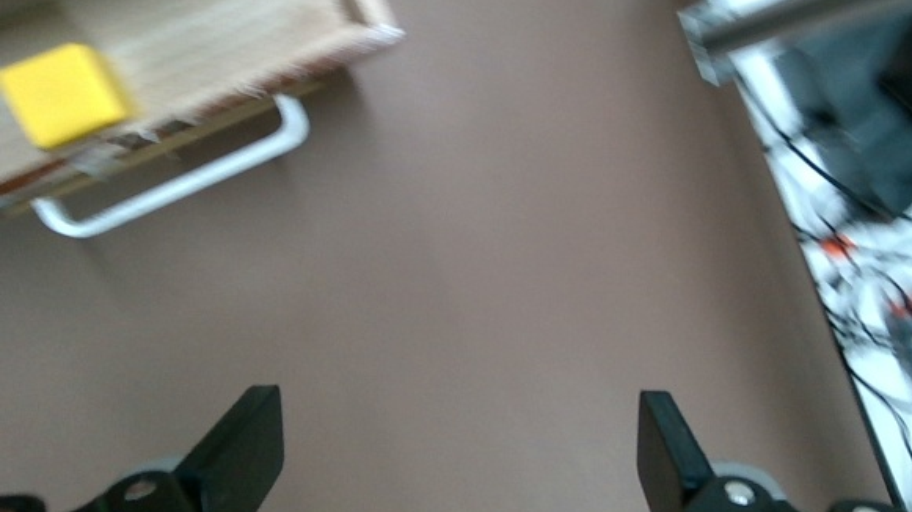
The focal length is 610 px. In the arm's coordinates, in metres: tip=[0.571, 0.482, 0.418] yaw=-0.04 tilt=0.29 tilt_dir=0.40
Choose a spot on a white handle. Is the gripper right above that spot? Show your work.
White handle: pixel (294, 128)
Going straight down, the gripper lands at: (375, 252)
Offset right in the picture ≈ -0.060 m
Offset up in the picture ≈ 0.100 m
Picture right, in the arm's axes = (cos(yaw), sin(yaw)) = (cos(-0.04), sin(-0.04)) = (0.999, -0.040)
Picture up, in the arm's axes = (-sin(yaw), cos(yaw)) = (0.040, 0.999)
Move = offset right × picture right + offset up × picture up = -0.060 × (0.999, -0.040) + 0.100 × (0.040, 0.999) = (-0.056, 0.102) m
Goal = tip + move = (0.571, 0.482) + (-0.056, 0.102) = (0.515, 0.584) m
Distance to move = √((-0.056)² + 0.102²) = 0.116 m
Lined up (within 0.02 m)? 0.116 ≥ 0.02, so no
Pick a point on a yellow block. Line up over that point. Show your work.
Yellow block: pixel (60, 95)
Going straight down, the gripper lands at: (375, 252)
Offset right in the picture ≈ -0.188 m
Offset up in the picture ≈ 0.116 m
Picture right, in the arm's axes = (cos(yaw), sin(yaw)) = (cos(-0.04), sin(-0.04)) = (0.999, -0.040)
Picture up, in the arm's axes = (-sin(yaw), cos(yaw)) = (0.040, 0.999)
Move = offset right × picture right + offset up × picture up = -0.188 × (0.999, -0.040) + 0.116 × (0.040, 0.999) = (-0.183, 0.123) m
Goal = tip + move = (0.571, 0.482) + (-0.183, 0.123) = (0.388, 0.605) m
Distance to move = √((-0.183)² + 0.123²) = 0.220 m
Already lined up (within 0.02 m)? 0.220 ≥ 0.02, so no
